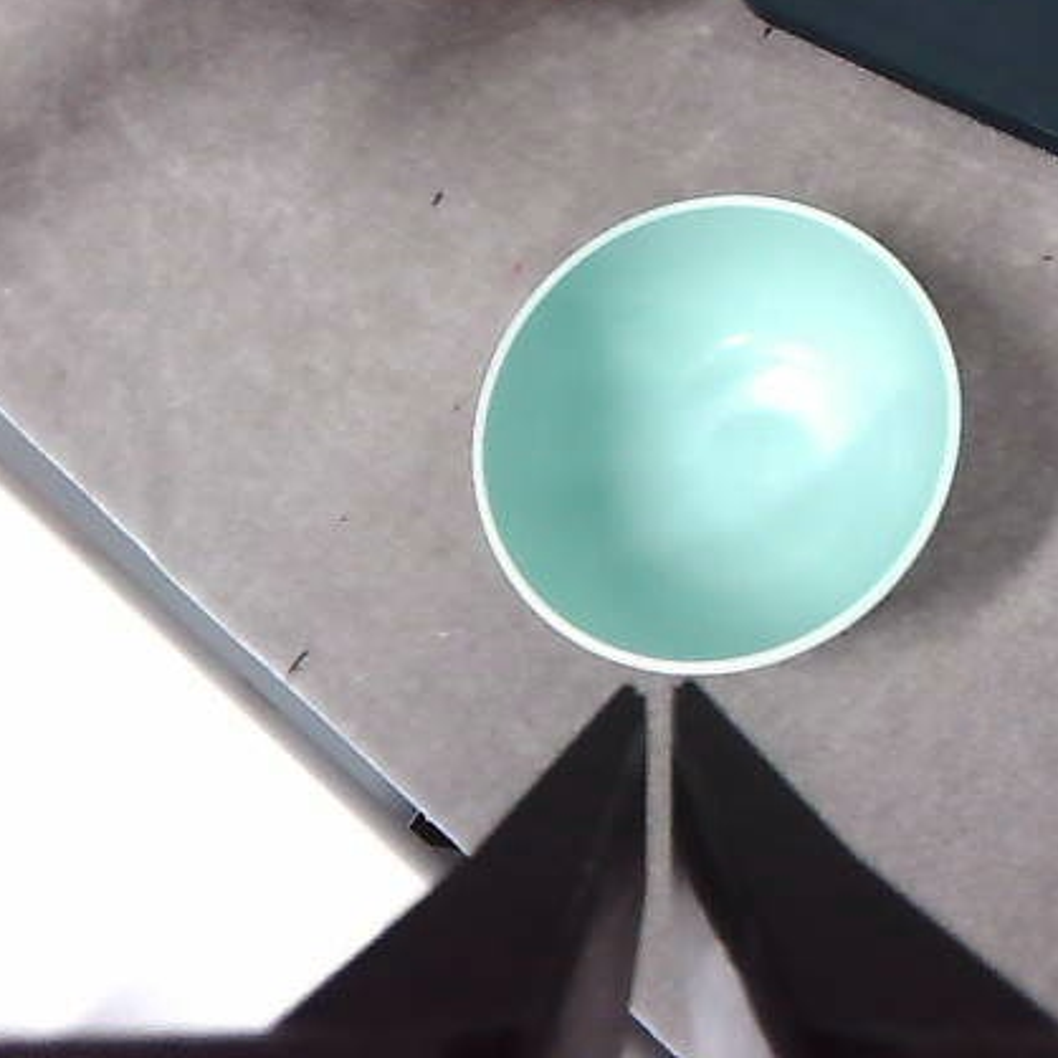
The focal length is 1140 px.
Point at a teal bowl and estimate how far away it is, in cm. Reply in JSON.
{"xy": [720, 406], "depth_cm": 33.0}
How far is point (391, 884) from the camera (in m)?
0.32
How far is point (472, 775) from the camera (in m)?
0.32
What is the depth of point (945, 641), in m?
0.29
